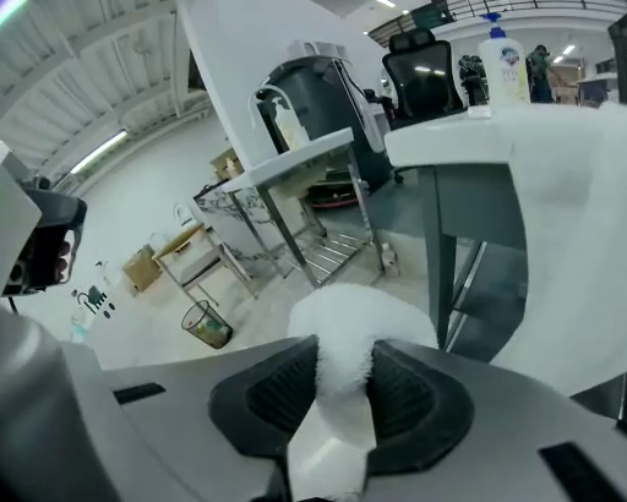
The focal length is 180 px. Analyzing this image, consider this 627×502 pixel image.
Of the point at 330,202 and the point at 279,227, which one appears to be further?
the point at 330,202

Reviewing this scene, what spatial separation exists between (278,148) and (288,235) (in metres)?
1.035

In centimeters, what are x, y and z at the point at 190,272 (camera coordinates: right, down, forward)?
(-88.4, 15.5, 122.8)

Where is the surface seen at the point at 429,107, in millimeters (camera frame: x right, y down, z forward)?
(810, -1065, 962)

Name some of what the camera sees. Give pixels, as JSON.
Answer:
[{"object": "white towel", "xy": [343, 339]}]

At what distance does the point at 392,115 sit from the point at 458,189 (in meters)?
1.315

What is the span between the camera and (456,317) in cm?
49.5

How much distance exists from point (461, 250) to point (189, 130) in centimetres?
536.7

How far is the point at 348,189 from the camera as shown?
1226 mm

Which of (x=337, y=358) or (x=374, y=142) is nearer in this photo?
(x=337, y=358)

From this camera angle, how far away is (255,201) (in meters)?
1.513

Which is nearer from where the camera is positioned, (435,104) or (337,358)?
(337,358)

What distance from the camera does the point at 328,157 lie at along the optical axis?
0.675 m

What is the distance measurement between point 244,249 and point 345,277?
2.993 ft

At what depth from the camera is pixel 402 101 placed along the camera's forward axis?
3.405 ft

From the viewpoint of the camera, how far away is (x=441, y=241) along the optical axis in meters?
0.171

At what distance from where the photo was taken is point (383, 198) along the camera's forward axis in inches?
45.84

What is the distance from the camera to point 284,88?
967 mm
